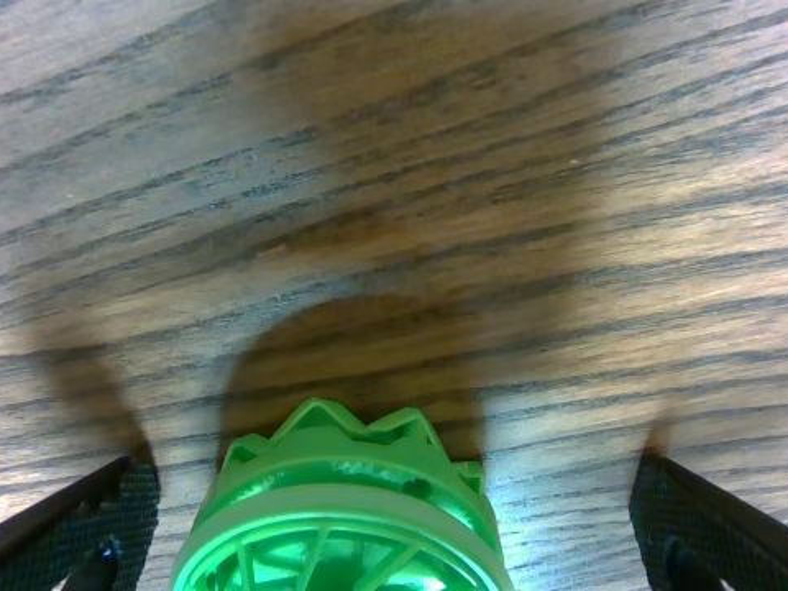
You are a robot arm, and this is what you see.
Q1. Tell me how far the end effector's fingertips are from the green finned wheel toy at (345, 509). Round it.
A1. 3 centimeters.

